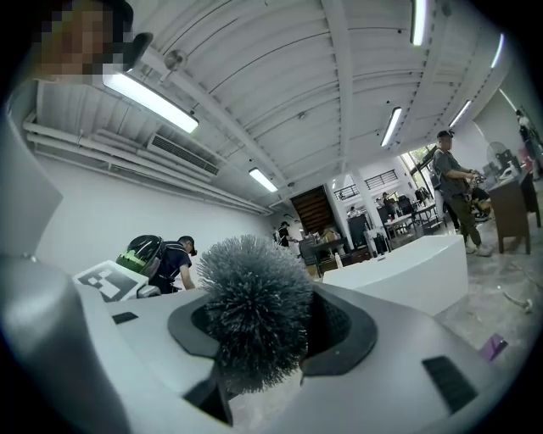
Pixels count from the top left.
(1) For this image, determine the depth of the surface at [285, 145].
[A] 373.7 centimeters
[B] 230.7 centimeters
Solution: B
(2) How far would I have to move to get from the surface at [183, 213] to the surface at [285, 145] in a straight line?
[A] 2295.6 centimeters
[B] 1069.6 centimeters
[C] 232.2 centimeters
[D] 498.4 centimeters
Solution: C
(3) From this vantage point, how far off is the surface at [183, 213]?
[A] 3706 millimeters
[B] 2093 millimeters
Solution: B
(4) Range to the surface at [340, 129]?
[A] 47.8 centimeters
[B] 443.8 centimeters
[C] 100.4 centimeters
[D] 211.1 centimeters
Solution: D
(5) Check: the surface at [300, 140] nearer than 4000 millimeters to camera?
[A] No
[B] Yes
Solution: B
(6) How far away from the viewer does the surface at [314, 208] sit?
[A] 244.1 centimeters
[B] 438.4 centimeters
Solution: B
